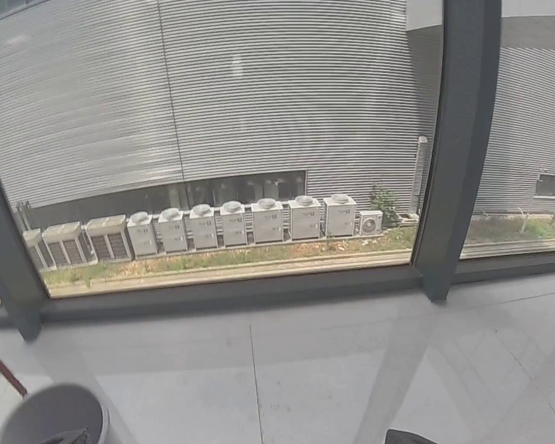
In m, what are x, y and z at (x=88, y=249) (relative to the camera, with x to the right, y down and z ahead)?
(-0.625, 0.071, 0.916)

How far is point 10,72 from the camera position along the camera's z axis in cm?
66.2

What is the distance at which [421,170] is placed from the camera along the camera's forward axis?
39.16 inches

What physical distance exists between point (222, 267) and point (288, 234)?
0.245m

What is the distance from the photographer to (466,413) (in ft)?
1.987

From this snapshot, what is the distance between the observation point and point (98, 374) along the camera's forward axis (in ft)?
2.372

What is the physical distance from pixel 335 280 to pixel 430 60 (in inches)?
29.74

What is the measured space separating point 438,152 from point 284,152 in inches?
19.28

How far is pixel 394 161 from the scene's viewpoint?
97.3 centimetres

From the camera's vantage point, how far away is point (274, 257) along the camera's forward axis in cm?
103.5

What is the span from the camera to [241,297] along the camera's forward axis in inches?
38.51

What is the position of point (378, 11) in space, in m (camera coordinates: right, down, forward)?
(0.289, -0.593, 0.797)

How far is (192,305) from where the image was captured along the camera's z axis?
966 mm

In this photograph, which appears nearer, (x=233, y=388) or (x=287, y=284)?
(x=233, y=388)

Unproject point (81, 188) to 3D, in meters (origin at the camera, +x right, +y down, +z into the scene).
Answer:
(-0.589, -0.122, 0.846)

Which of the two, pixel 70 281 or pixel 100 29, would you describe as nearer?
pixel 100 29

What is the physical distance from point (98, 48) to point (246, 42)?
1.258 feet

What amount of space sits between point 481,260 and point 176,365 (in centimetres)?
118.2

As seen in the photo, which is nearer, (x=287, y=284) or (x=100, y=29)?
(x=100, y=29)

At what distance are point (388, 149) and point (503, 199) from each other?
1.787 ft

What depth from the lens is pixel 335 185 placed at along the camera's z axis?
976 mm
